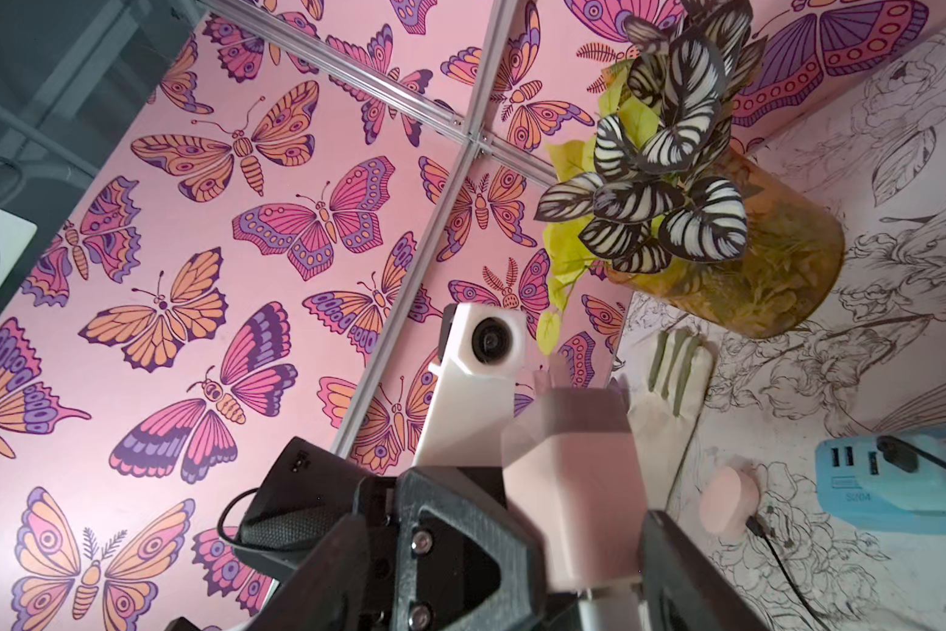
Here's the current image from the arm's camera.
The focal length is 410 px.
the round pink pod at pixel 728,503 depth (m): 0.369
